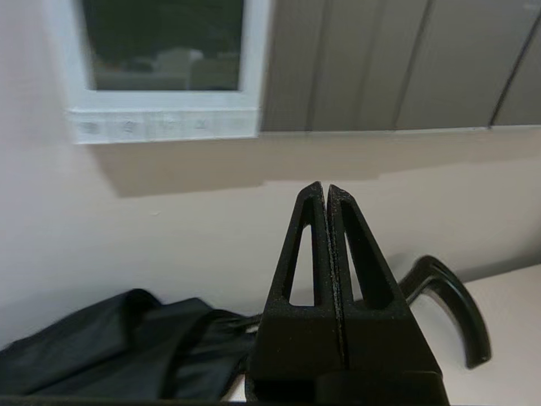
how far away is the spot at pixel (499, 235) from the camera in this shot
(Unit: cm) 37.5
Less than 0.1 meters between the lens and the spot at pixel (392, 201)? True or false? false
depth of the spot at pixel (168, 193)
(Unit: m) 0.219
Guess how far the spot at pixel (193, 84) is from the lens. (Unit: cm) 16.8
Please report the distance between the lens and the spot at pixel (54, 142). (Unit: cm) 18.2
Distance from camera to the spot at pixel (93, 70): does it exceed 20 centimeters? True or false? false
